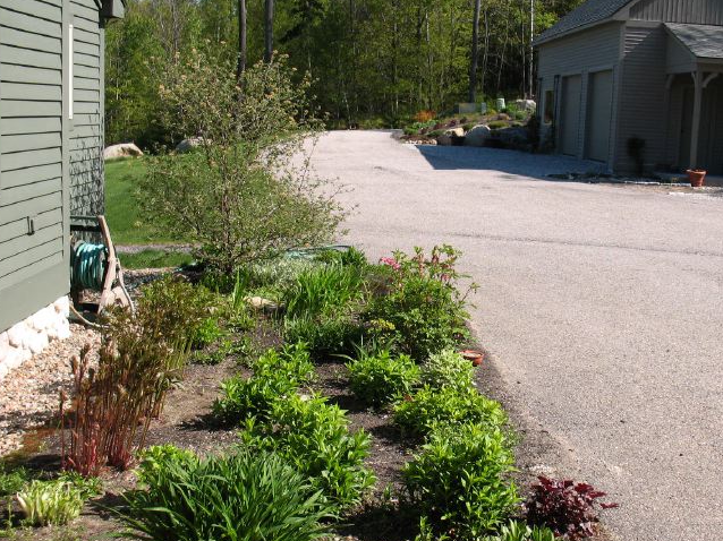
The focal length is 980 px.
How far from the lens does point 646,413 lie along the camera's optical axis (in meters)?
6.40

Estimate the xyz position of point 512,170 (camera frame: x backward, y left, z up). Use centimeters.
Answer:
(-2627, -406, 269)

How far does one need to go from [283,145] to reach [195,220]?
1359 millimetres

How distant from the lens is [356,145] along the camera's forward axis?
3382 cm

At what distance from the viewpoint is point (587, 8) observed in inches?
1237

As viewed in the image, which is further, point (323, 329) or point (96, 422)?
point (323, 329)

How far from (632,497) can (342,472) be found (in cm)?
155

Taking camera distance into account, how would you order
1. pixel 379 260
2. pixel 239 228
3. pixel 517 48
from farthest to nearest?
pixel 517 48
pixel 379 260
pixel 239 228

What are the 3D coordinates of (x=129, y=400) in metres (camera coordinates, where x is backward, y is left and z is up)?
(-5.12, 1.19, -0.67)

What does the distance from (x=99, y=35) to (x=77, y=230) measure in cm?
366

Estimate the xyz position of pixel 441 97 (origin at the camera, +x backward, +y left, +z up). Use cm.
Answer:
(-5148, -418, 902)

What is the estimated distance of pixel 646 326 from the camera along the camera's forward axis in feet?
29.6

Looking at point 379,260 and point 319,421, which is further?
point 379,260

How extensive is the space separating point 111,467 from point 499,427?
220 cm

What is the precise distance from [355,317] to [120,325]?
2880 mm

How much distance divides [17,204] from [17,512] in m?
3.29

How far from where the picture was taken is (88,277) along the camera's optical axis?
372 inches

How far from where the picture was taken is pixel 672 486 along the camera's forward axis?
16.9 ft

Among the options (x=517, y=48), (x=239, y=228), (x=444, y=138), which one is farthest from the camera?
(x=517, y=48)

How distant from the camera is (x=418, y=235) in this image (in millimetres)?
14422

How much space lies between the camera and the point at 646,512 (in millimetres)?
4781

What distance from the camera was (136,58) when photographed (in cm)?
3437
